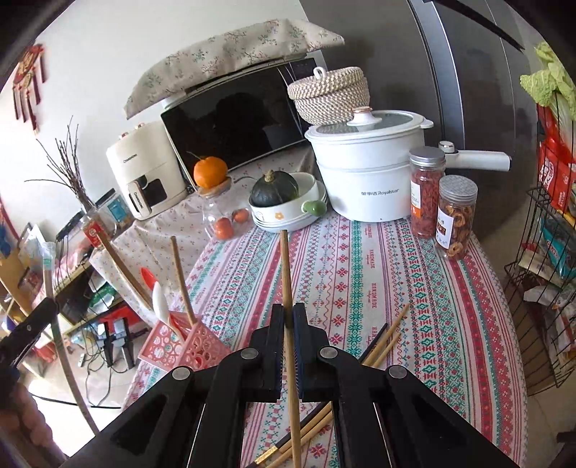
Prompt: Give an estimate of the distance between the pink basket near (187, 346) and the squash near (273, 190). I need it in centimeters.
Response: 32.0

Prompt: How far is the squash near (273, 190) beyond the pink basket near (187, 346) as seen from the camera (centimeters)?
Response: 22.3

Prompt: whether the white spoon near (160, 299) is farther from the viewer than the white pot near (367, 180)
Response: no

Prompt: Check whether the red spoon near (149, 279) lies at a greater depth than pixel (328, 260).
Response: no

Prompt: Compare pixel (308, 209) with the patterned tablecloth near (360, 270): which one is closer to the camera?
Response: patterned tablecloth near (360, 270)

